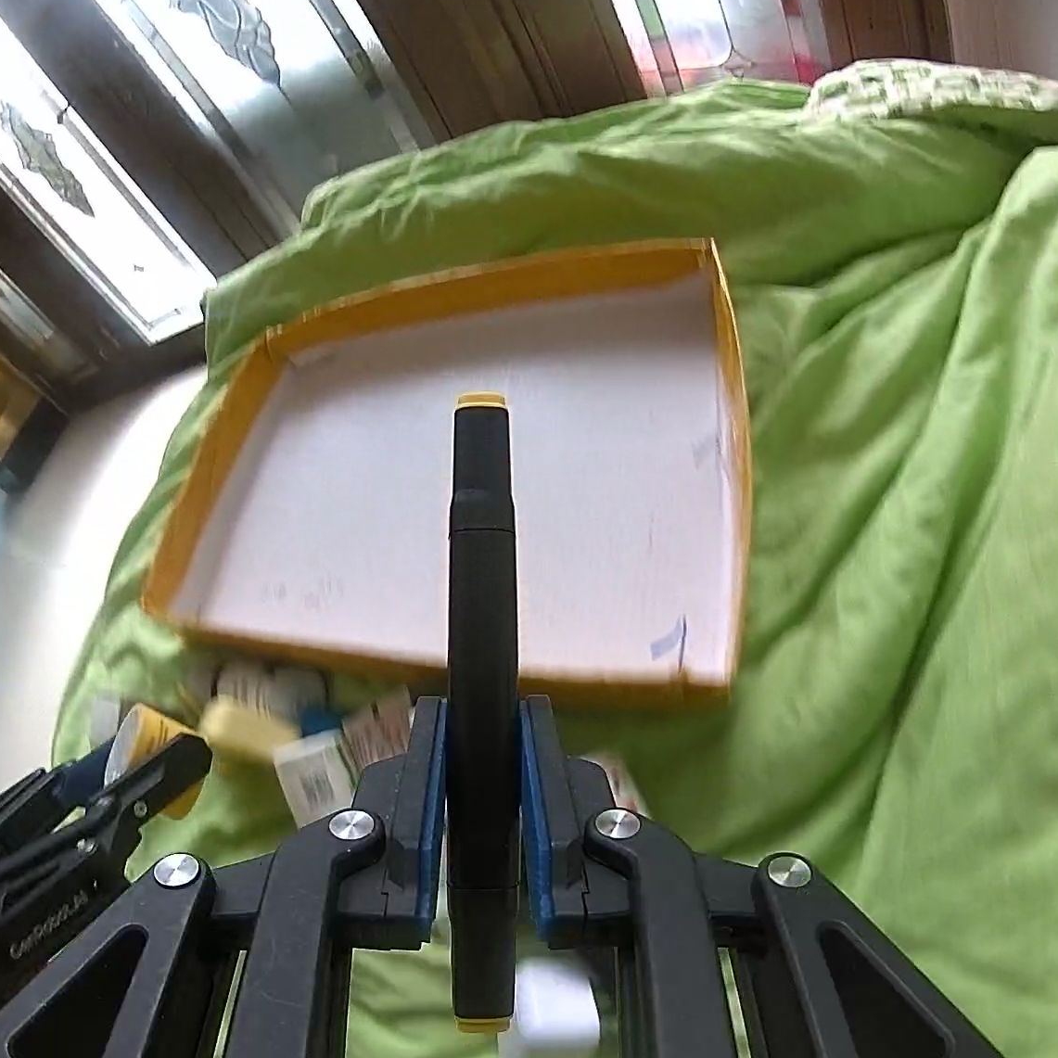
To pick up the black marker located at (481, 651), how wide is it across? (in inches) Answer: Approx. 0.5 inches
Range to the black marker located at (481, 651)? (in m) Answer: Approx. 0.110 metres
